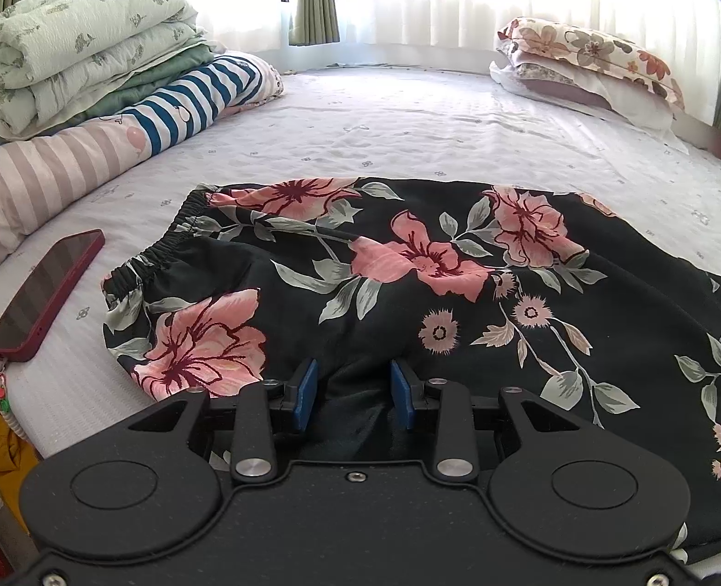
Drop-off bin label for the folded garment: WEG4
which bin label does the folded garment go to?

WEG4

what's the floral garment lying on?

A bed with a pale sheet.

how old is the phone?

Can't tell from the photo.

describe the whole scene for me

A black garment with pink flowers and grey-green leaves is spread out in front of a two-jawed black gripper with blue pads. A phone in a dark red case lies to the left, with folded bedding and a striped bolster behind it. More pillows are stacked at the back right, near bright curtained windows.

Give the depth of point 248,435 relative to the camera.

The scene depth at point 248,435 is 7.0 cm.

